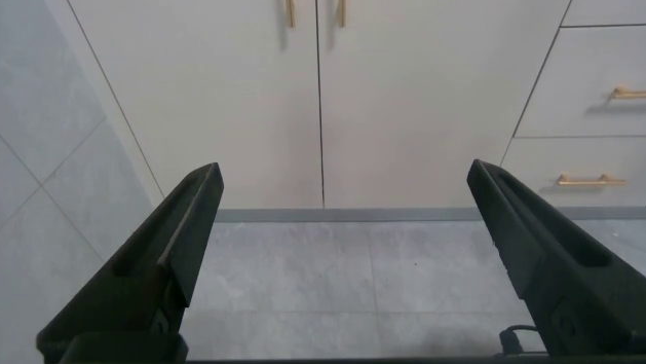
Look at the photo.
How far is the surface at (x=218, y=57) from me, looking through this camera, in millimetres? 583
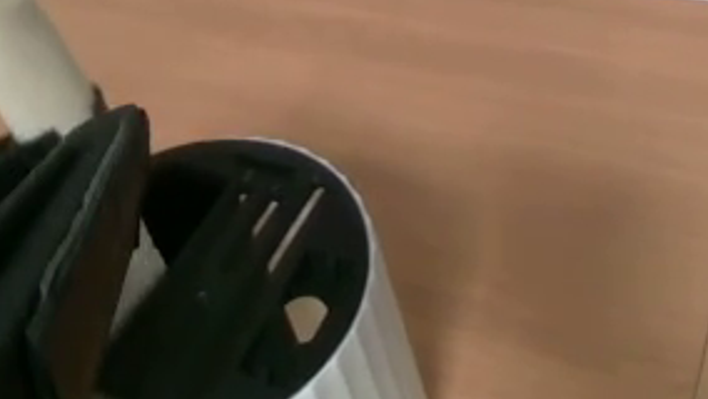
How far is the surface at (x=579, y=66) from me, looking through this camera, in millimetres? 640
